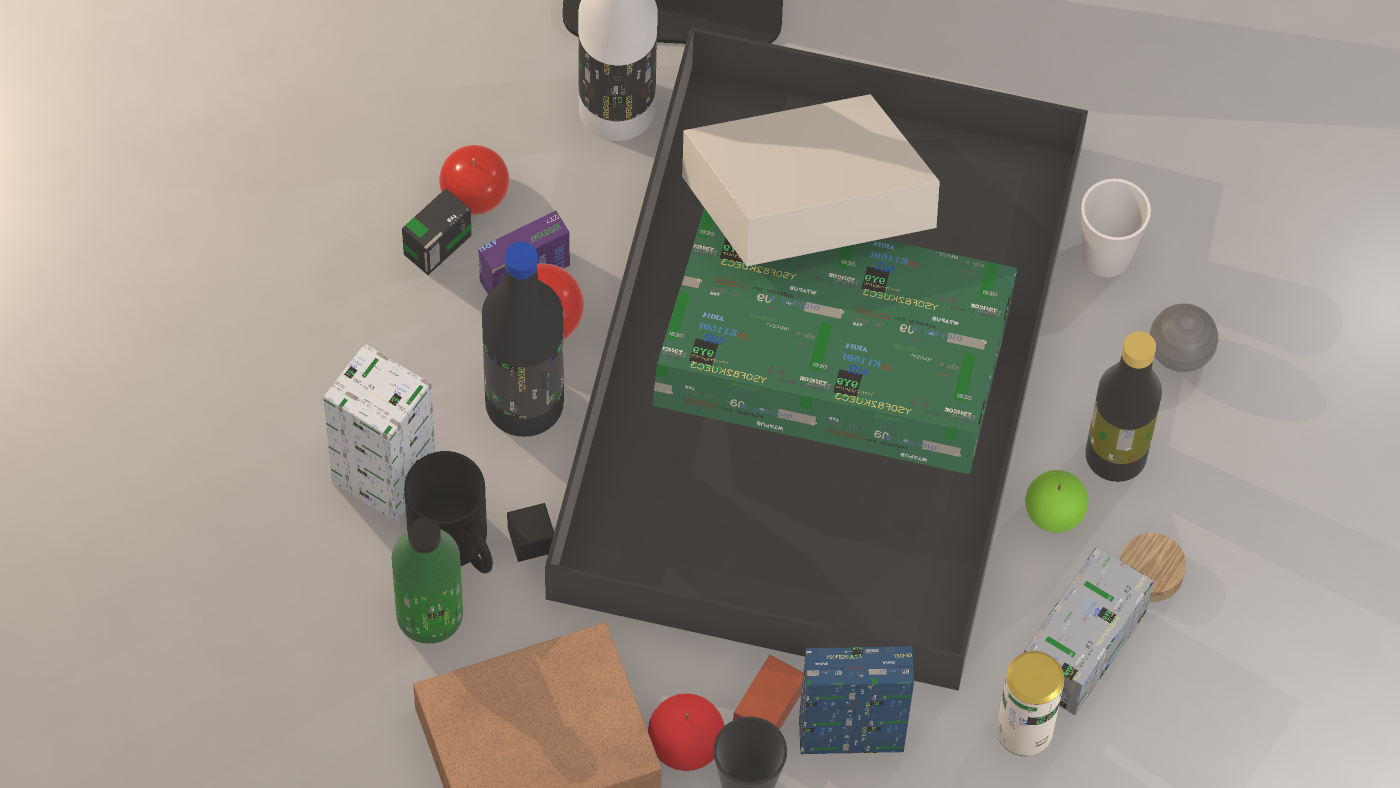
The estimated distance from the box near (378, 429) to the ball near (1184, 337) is 0.79 m.
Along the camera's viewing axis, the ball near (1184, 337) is 4.88 m out.
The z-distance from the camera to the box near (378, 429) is 4.68 m.
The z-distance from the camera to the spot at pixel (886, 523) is 4.85 m.
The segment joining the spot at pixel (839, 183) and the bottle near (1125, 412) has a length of 0.36 m.
